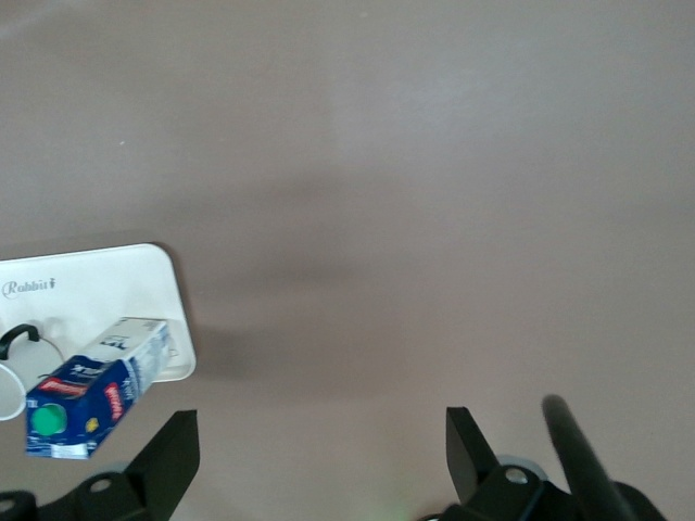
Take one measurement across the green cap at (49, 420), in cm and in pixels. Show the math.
True size: about 3.1 cm
Endpoints: (45, 405), (53, 433)
Apparent size = sqrt((53 - 45)^2 + (433 - 405)^2) = 29 px
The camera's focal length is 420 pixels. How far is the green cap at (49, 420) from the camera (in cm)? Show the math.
Depth = focal length * true size / apparent size = 420 * 3.1 / 29 = 44.9 cm
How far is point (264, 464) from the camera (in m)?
0.70
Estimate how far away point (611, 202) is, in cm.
55.3
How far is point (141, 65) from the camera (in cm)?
53.8
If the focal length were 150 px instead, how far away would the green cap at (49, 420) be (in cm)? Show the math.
Depth = focal length * true size / apparent size = 150 * 3.1 / 29 = 16.0 cm
